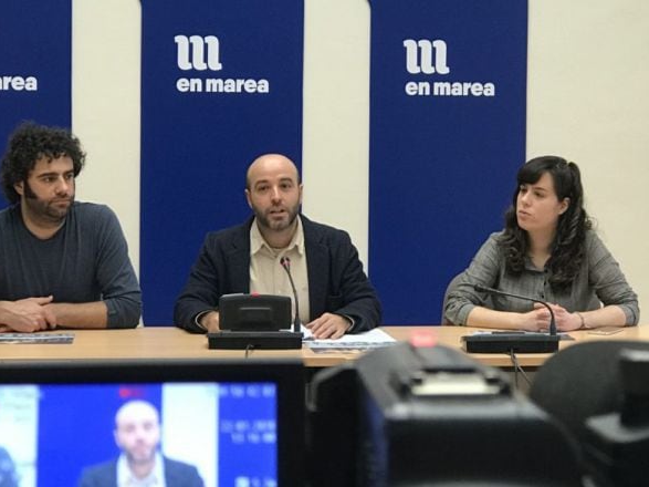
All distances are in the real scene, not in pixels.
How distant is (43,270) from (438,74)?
215cm

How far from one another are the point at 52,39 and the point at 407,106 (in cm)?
167

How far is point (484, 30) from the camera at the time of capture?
17.0ft

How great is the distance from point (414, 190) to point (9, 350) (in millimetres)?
2419

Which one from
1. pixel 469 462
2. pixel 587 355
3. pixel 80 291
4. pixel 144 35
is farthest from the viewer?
pixel 144 35

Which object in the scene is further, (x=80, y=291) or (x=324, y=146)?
(x=324, y=146)

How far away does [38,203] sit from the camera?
13.2 feet

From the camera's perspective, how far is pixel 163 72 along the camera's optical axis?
16.5 ft

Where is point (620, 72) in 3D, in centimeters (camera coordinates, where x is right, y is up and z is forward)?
(145, 84, 529)

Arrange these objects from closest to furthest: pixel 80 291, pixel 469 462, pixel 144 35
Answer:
pixel 469 462 → pixel 80 291 → pixel 144 35

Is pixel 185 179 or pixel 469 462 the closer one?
pixel 469 462

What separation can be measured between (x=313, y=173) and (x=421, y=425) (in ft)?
14.9

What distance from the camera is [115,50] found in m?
5.04

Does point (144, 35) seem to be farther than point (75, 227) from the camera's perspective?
Yes

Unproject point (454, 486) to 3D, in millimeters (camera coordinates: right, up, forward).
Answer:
(73, -136, 606)

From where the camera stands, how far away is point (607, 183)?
5331 mm

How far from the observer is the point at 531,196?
13.8 feet

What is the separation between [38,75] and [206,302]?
5.33 feet

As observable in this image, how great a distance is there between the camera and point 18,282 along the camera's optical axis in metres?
3.97

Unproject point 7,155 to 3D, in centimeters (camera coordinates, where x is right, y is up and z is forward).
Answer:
(-122, 34, 422)

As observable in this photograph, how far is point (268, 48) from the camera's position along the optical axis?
506 cm

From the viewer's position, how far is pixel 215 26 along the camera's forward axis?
5.05 meters

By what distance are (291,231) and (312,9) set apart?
1418 mm
